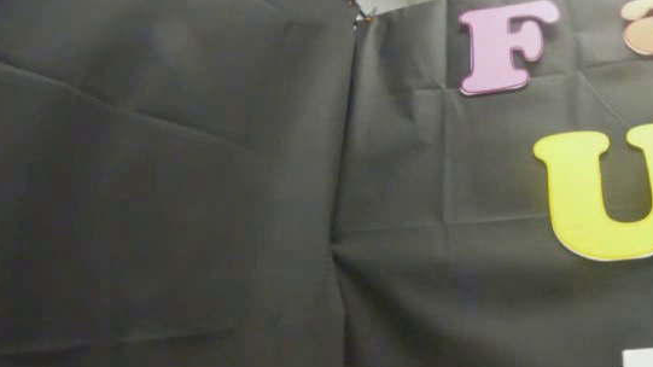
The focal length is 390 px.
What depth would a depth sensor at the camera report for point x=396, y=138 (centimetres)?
101.5 cm
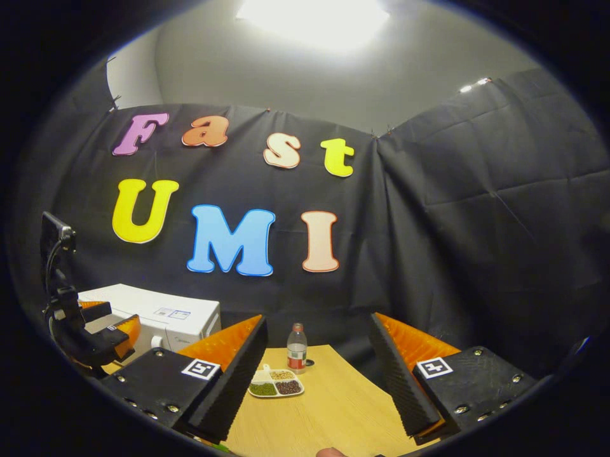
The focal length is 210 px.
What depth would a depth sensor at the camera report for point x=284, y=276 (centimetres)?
79.4 cm
